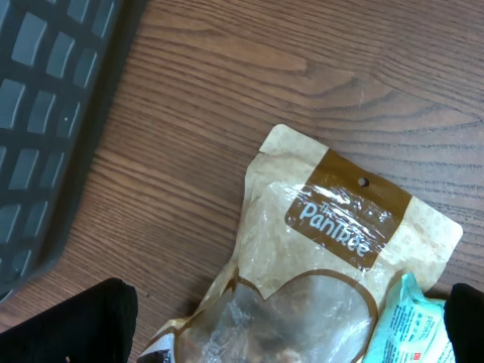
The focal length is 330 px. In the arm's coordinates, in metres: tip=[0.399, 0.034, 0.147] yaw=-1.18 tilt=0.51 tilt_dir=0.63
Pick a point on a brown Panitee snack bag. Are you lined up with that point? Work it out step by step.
Brown Panitee snack bag: at (339, 232)
Going straight down, the gripper lands at: (310, 239)
Error right in the picture ~ 0.019 m
Error up in the picture ~ 0.005 m
Picture right, in the arm's axes = (cos(yaw), sin(yaw)) = (cos(-1.18), sin(-1.18)) = (0.381, -0.925)
Picture up, in the arm's axes = (-sin(yaw), cos(yaw)) = (0.925, 0.381)
Move = error right * picture right + error up * picture up = 0.019 * (0.381, -0.925) + 0.005 * (0.925, 0.381) = (0.012, -0.016) m
Goal = tip + move = (0.399, 0.034) + (0.012, -0.016) = (0.411, 0.018) m
Distance to move = sqrt(0.012**2 + (-0.016)**2) = 0.02000 m
Lined up (within 0.02 m)? 0.02000 >= 0.02, so no
